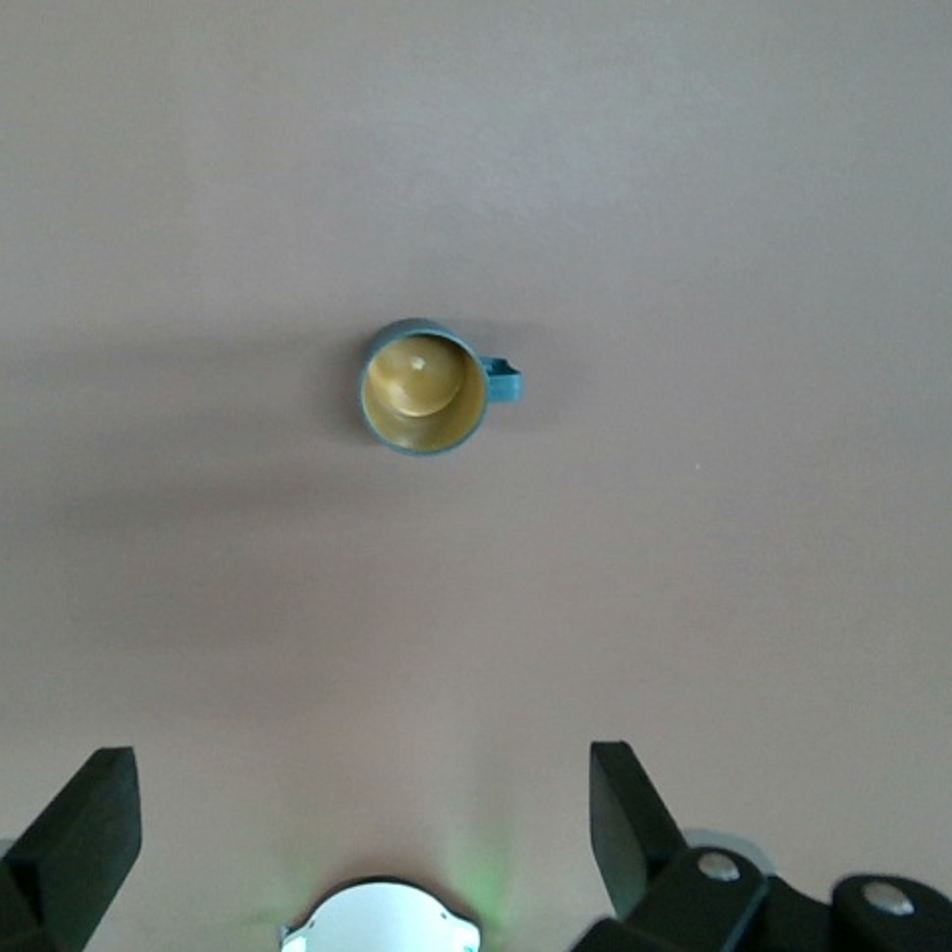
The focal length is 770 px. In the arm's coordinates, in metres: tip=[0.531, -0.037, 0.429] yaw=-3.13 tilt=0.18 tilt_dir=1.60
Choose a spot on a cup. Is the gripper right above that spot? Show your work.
Cup: at (425, 391)
Where the gripper would land: (391, 393)
Error right in the image ≈ 0.024 m
Error up in the image ≈ 0.001 m
Image right, in the arm's axes = (cos(yaw), sin(yaw)) = (cos(-3.13), sin(-3.13)) = (-1.000, -0.012)
Image up, in the arm's axes = (-sin(yaw), cos(yaw)) = (0.012, -1.000)
Move = error right · image right + error up · image up = 0.024 · (-1.000, -0.012) + 0.001 · (0.012, -1.000) = (-0.024, -0.001) m
New position = tip + move = (0.531, -0.037) + (-0.024, -0.001) = (0.507, -0.038) m
Length of the move = √((-0.024)² + (-0.001)²) = 0.024 m
Lined up (within 0.02 m)? 0.024 ≥ 0.02, so no
